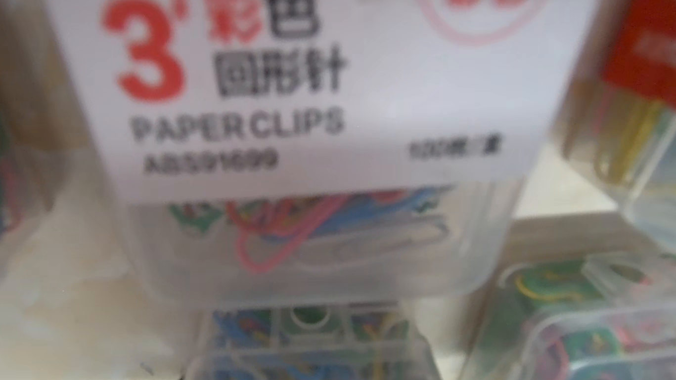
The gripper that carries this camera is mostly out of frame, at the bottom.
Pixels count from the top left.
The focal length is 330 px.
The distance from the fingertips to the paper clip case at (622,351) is 7 cm.
